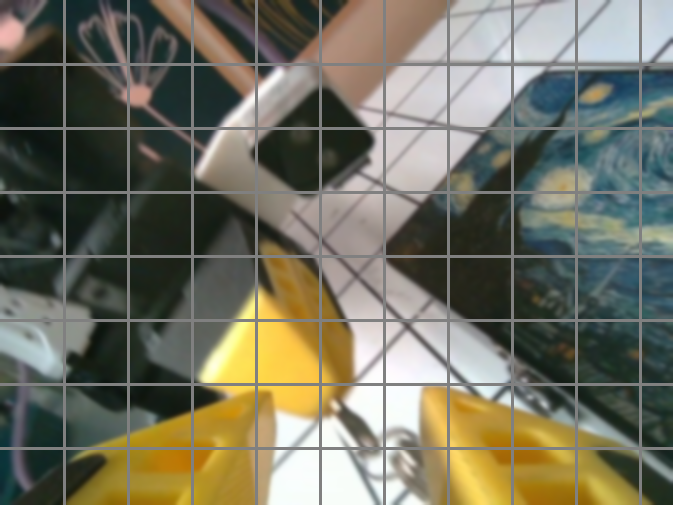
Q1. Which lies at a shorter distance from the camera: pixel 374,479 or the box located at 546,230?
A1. Closer: the box located at 546,230

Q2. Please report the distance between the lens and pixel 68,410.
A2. Its depth is about 72.2 centimeters.

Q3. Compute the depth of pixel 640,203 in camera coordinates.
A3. Roughly 19.2 centimeters.

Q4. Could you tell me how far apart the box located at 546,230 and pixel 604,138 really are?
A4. Around 6.4 centimeters, point to point.

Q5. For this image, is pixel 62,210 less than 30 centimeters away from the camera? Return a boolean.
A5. True

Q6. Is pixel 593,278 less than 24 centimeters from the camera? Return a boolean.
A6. True

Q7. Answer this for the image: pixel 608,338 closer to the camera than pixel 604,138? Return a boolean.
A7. True

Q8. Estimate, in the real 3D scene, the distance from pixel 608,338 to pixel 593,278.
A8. approx 3.0 centimeters

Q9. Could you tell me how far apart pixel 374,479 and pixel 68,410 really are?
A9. approx 66.6 centimeters

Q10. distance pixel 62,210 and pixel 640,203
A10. Approximately 25.2 centimeters.

